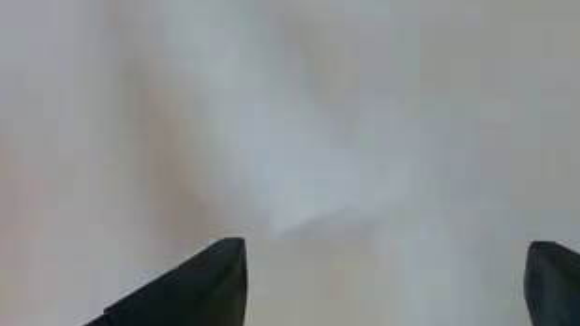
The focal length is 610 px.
front-most of pixel (127, 181), pixel (396, 83): Pixel (396, 83).
pixel (177, 151) to pixel (560, 17) depth separation: 0.063m.
line length pixel (396, 83) to pixel (177, 151): 0.100m.
